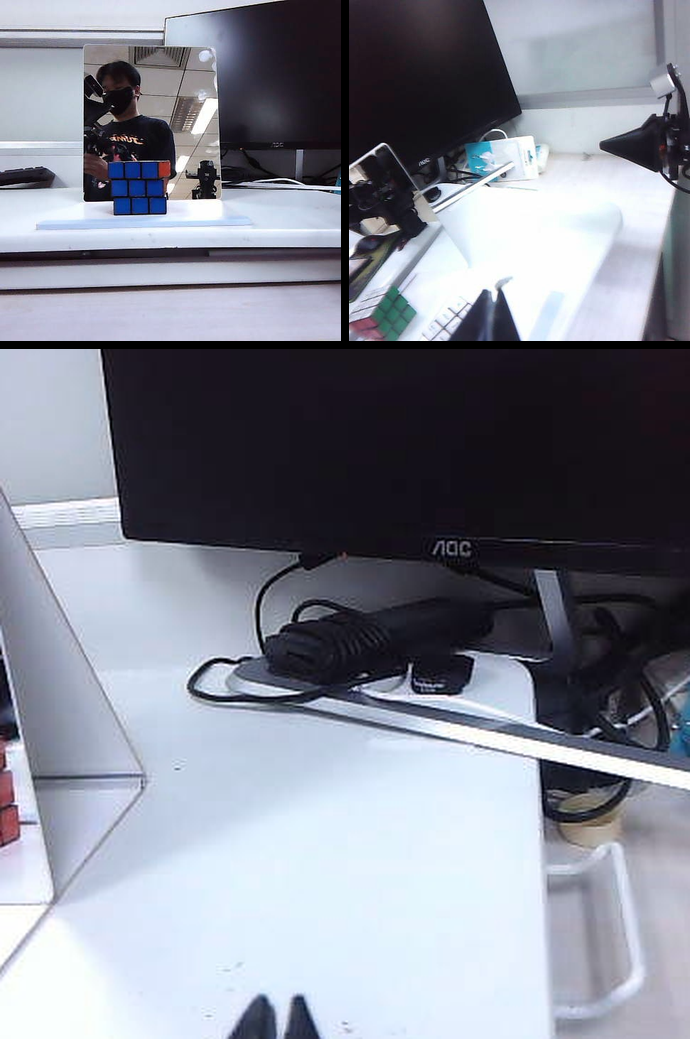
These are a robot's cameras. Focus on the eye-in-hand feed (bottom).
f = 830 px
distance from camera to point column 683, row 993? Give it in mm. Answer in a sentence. Point column 683, row 993 lies at roughly 333 mm from the camera.
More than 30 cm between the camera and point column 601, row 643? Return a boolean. true
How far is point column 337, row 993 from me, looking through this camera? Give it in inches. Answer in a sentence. The camera sees point column 337, row 993 at a depth of 11.0 in.
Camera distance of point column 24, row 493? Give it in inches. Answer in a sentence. The z-distance from the camera to point column 24, row 493 is 27.1 in.
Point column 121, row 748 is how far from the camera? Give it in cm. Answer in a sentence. Seen from the camera, point column 121, row 748 lies at a depth of 41.9 cm.
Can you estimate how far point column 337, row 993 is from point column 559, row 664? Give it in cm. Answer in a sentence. The 3D distance between point column 559, row 664 and point column 337, row 993 comes to 29.1 cm.
